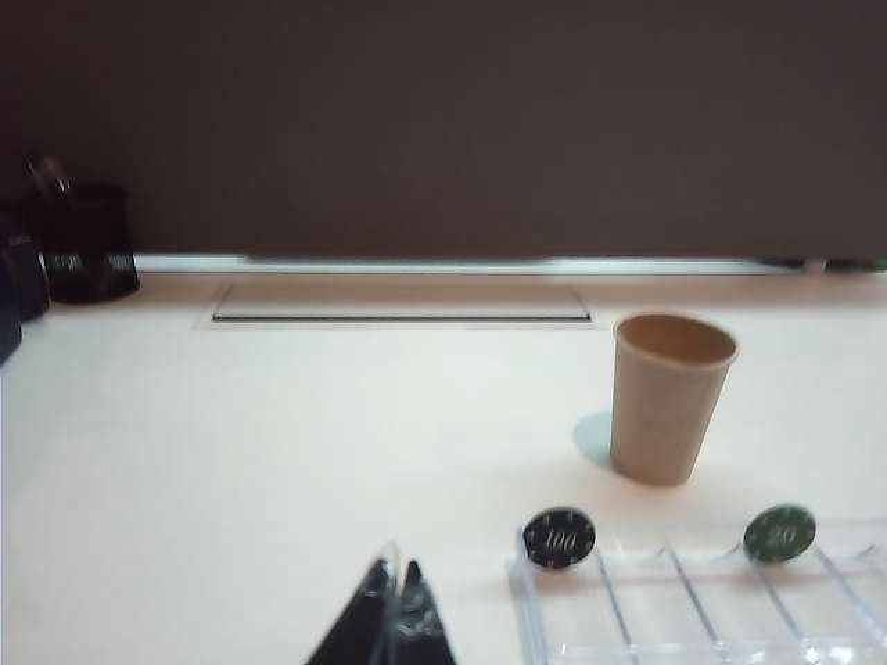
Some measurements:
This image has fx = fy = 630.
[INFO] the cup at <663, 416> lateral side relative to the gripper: Right
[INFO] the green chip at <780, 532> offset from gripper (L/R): 0.180 m to the right
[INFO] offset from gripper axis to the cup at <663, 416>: 0.130 m to the right; 0.144 m down
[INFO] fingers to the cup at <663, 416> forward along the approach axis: 0.240 m
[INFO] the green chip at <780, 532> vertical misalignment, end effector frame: 0.175 m down
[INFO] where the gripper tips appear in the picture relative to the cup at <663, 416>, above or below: Below
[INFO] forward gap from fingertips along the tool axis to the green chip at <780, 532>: 0.179 m
